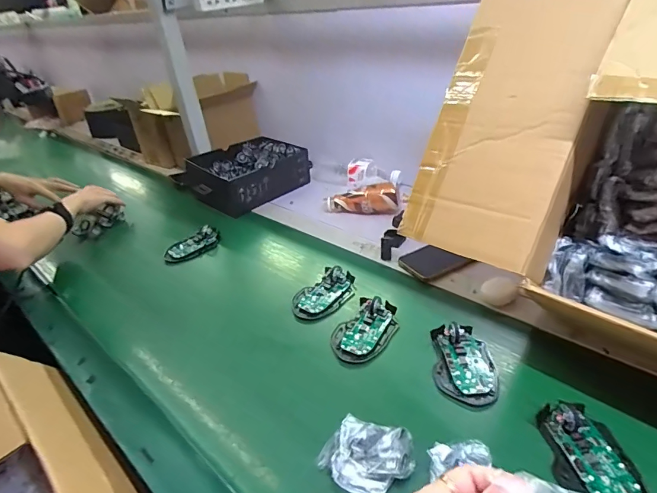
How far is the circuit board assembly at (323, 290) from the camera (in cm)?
63.8
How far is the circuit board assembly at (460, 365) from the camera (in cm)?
49.8
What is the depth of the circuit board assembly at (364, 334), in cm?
56.2
